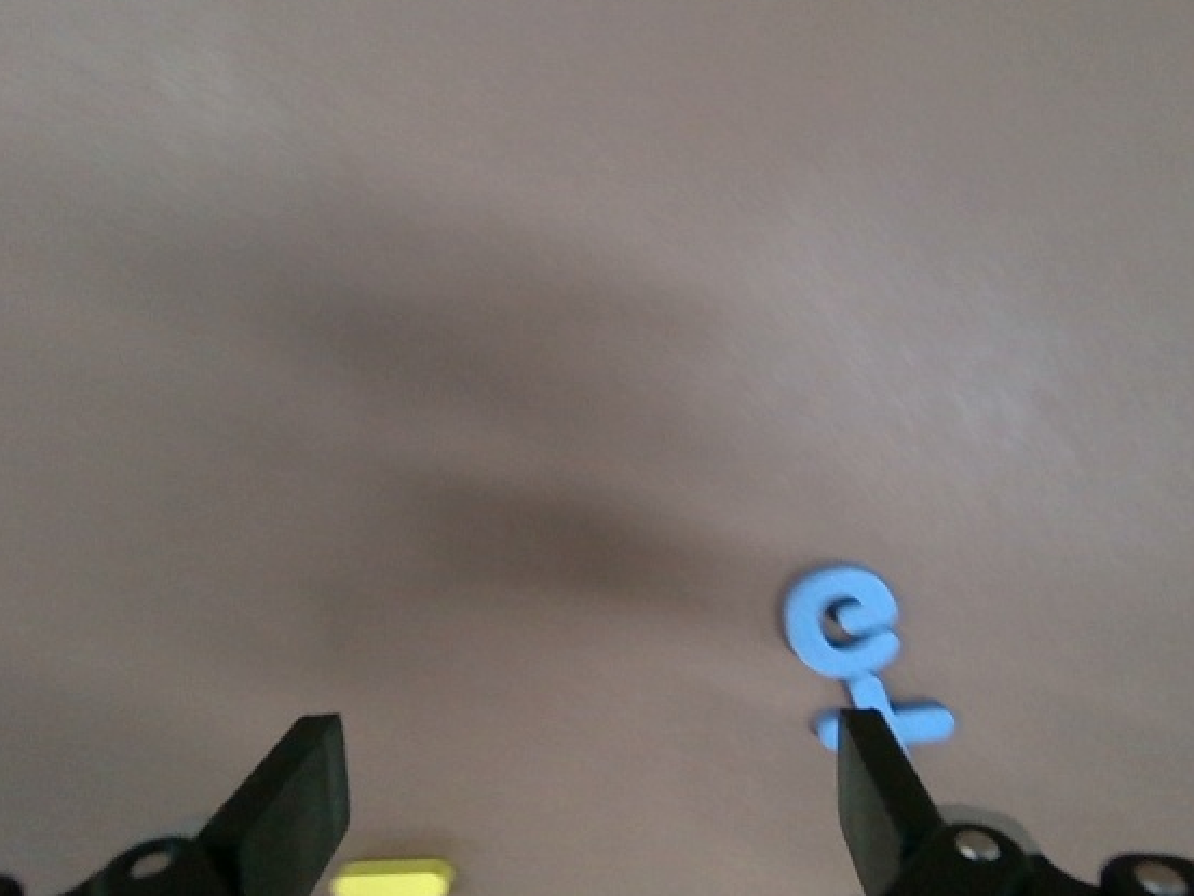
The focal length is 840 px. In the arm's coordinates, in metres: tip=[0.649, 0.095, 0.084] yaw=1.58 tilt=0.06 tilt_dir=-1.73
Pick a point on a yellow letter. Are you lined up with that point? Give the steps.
Yellow letter: pixel (391, 886)
Going straight down, the gripper lands at: (625, 587)
Gap right in the picture ≈ -0.074 m
Gap up in the picture ≈ -0.093 m
Picture right, in the arm's axes = (cos(yaw), sin(yaw)) = (cos(1.58), sin(1.58)) = (-0.009, 1.000)
Picture up, in the arm's axes = (-sin(yaw), cos(yaw)) = (-1.000, -0.009)
Move = gap right × picture right + gap up × picture up = -0.074 × (-0.009, 1.000) + (-0.093) × (-1.000, -0.009) = (0.094, -0.073) m
Goal = tip + move = (0.649, 0.095) + (0.094, -0.073) = (0.743, 0.022) m
Distance to move = √(0.094² + (-0.073)²) = 0.119 m
Lined up (within 0.02 m)? 0.119 ≥ 0.02, so no
